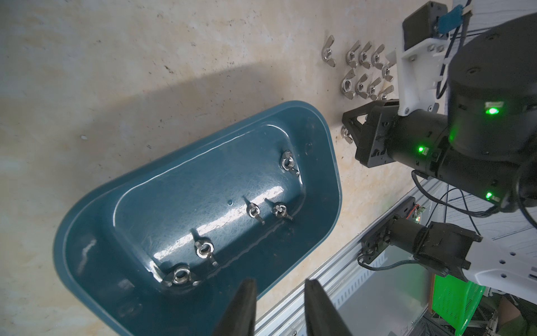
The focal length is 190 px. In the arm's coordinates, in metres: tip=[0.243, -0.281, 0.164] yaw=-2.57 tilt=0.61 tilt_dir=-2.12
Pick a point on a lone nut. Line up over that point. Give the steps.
Lone nut: pixel (288, 163)
Where the gripper would land: (206, 198)
Offset right in the image ≈ 0.109 m
Offset up in the image ≈ 0.030 m
Image right, in the arm's axes = (cos(yaw), sin(yaw)) = (cos(-2.57), sin(-2.57)) = (-0.841, -0.541)
Image up, in the arm's axes = (-sin(yaw), cos(yaw)) = (0.541, -0.841)
Move = offset right * image right + offset up * image up = 0.109 * (-0.841, -0.541) + 0.030 * (0.541, -0.841) = (-0.075, -0.084) m
Target = tip + move = (0.243, -0.281) + (-0.075, -0.084) = (0.168, -0.365) m
Distance to move = sqrt((-0.075)^2 + (-0.084)^2) = 0.113 m
Lined up before moving (within 0.02 m)? 0.113 >= 0.02, so no
